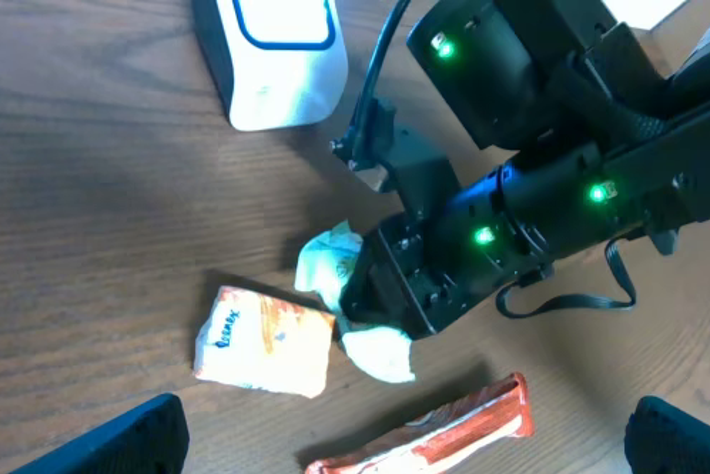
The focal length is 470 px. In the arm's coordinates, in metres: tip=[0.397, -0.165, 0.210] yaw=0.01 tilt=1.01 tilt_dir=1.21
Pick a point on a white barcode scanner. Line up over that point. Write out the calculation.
White barcode scanner: at (268, 40)
Where the gripper would land: (209, 459)
Offset right in the picture ≈ -0.022 m, ignoring height (the point only appears right of the landing spot because of the viewpoint)
Offset up in the picture ≈ 0.253 m
Picture right, in the arm's axes = (cos(yaw), sin(yaw)) = (cos(0.01), sin(0.01)) = (1.000, 0.010)
Picture up, in the arm's axes = (-sin(yaw), cos(yaw)) = (-0.010, 1.000)
Move = offset right × picture right + offset up × picture up = -0.022 × (1.000, 0.010) + 0.253 × (-0.010, 1.000) = (-0.025, 0.253) m
New position = tip + move = (0.397, -0.165) + (-0.025, 0.253) = (0.372, 0.088) m
Length of the move = √((-0.025)² + 0.253²) = 0.254 m
Lined up to begin with (within 0.02 m)? 0.254 ≥ 0.02, so no
